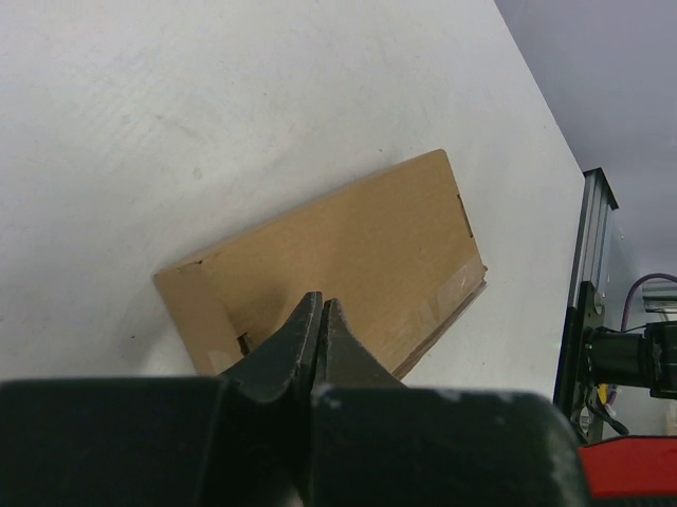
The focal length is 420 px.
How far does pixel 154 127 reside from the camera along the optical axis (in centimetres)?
19.3

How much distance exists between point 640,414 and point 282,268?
0.76m

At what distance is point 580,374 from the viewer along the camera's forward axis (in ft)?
1.60

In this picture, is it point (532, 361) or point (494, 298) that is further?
point (532, 361)

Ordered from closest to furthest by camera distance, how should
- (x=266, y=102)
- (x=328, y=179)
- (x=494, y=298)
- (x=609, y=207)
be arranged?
1. (x=266, y=102)
2. (x=328, y=179)
3. (x=494, y=298)
4. (x=609, y=207)

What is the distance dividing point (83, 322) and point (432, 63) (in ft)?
1.09

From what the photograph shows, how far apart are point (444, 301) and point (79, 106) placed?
0.662ft

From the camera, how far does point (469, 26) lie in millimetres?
418

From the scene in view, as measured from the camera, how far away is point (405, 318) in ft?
0.69

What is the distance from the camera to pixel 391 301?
0.21 m

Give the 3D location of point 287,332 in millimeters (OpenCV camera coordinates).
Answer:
(-12, 19, 105)

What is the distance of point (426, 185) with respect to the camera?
237mm

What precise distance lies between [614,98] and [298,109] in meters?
0.51

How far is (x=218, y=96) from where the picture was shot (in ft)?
0.71

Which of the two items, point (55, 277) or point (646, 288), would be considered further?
point (646, 288)

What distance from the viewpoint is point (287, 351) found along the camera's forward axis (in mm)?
93

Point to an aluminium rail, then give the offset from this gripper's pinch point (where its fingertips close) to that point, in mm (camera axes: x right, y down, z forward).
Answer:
[587, 285], offset (340, 20, 400)

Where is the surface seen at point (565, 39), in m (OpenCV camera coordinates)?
(0.289, -0.276, 0.518)
